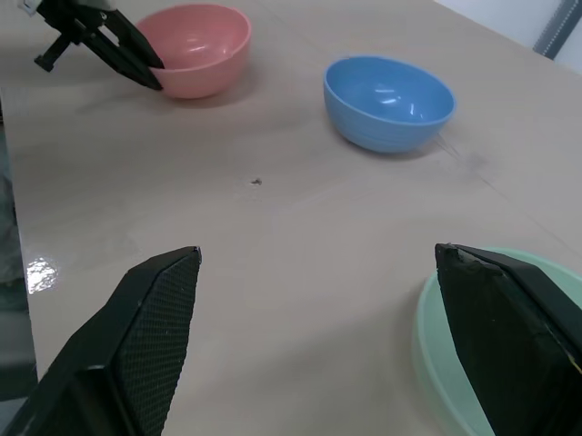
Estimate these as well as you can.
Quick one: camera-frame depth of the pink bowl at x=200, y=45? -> 42.2 cm.
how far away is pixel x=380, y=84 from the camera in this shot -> 39.4 cm.
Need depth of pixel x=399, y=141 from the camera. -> 32.5 cm.
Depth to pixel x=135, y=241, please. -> 26.0 cm.
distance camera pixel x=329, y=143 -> 35.9 cm.
